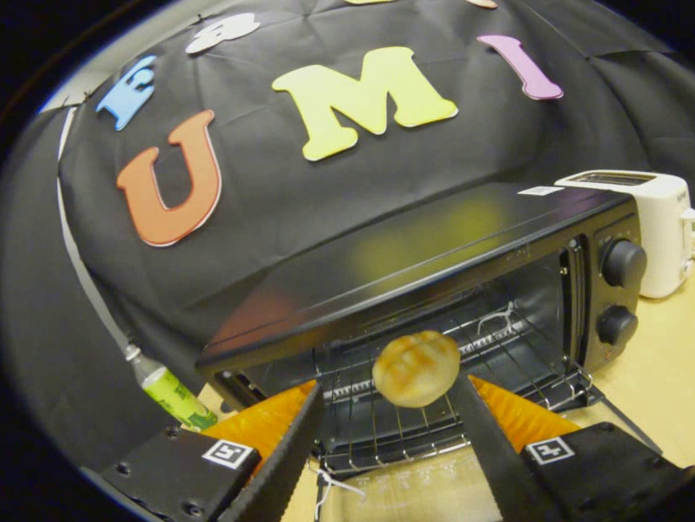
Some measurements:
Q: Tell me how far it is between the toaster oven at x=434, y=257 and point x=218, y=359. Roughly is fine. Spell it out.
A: six inches
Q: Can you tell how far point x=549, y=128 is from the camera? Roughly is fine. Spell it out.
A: eighteen inches
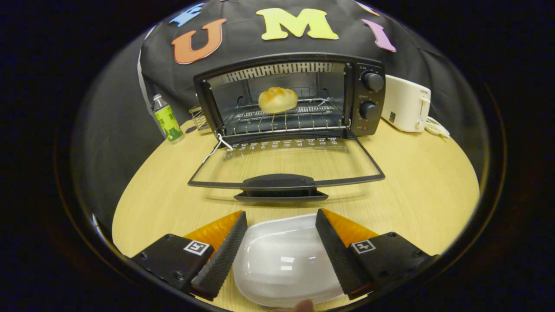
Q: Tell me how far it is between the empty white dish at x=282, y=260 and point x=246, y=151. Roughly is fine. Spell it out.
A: nine inches
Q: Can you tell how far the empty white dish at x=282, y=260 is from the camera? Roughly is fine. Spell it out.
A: four inches
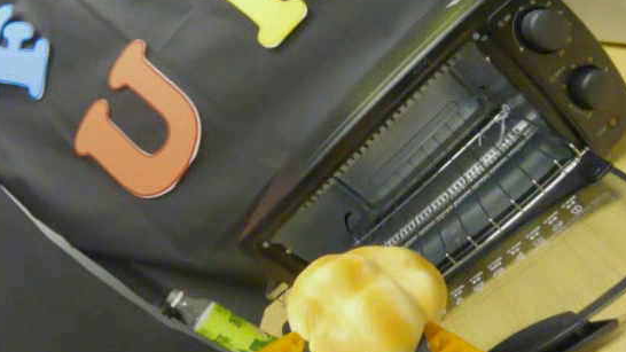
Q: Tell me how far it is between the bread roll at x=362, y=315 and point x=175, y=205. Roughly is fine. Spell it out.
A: twenty-eight inches
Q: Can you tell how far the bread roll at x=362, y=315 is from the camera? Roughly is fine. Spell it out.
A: five inches
